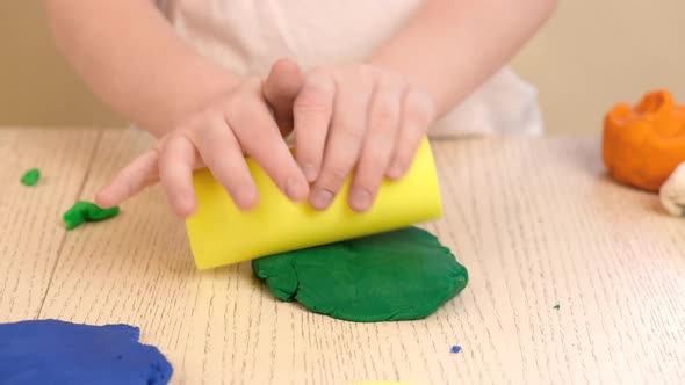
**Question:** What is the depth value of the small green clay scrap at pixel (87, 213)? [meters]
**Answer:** 0.695

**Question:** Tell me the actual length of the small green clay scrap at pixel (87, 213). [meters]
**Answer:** 0.029

